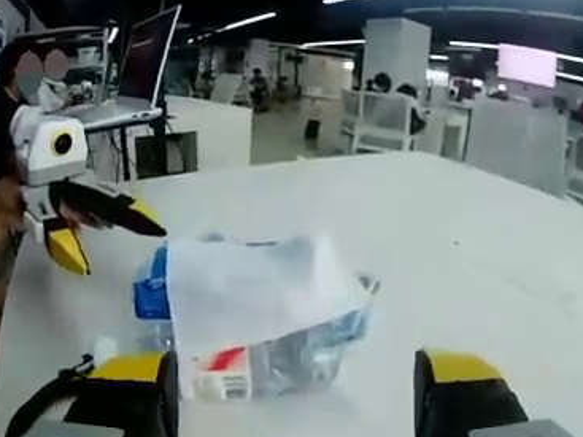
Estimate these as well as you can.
Where in the image do you see a laptop, and how far from the camera (in millimeters)? If something is missing from the image, reply "NOT_FOUND".
132,72, 775 millimetres
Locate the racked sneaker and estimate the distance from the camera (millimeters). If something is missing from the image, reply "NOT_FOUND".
NOT_FOUND
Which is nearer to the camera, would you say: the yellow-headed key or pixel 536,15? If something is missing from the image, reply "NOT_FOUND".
NOT_FOUND
Who's closer to the camera, pixel 193,383 or pixel 537,64?
pixel 193,383
Tell me which of pixel 515,282 and pixel 237,321 sits nearer to the lens.
pixel 237,321
